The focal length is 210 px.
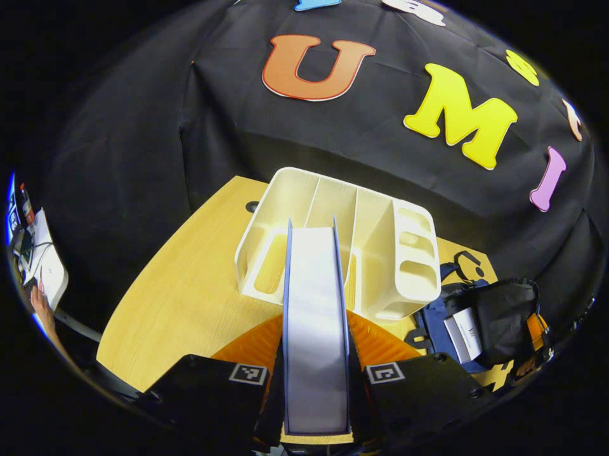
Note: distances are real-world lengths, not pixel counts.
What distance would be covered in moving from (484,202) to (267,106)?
0.791 m

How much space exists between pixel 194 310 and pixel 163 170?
0.599 meters

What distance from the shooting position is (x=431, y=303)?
358 millimetres

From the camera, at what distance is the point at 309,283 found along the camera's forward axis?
0.407 feet

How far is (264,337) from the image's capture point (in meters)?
0.096

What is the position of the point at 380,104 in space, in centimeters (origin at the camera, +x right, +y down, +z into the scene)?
(20.0, -38.4, 42.1)

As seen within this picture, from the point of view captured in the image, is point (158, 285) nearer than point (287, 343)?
No

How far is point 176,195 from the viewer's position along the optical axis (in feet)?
2.302

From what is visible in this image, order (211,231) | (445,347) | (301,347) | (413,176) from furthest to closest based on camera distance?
(413,176), (211,231), (445,347), (301,347)

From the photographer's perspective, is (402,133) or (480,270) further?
(480,270)

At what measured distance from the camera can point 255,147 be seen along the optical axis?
22.74 inches

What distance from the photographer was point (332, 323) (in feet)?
0.341

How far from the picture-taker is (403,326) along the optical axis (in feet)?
1.125

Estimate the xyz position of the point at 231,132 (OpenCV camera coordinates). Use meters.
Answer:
(-0.244, -0.352, 0.558)

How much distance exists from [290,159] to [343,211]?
0.912 ft

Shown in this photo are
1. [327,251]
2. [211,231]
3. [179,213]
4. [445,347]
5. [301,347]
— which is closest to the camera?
[301,347]

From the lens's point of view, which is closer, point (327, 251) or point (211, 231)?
point (327, 251)

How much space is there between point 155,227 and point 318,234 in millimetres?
827

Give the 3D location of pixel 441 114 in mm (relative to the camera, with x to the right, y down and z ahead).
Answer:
(376, -371, 379)

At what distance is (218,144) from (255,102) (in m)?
0.224

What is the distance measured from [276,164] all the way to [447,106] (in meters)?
0.568

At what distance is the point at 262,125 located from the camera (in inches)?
20.57

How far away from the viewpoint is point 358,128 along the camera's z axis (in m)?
0.480
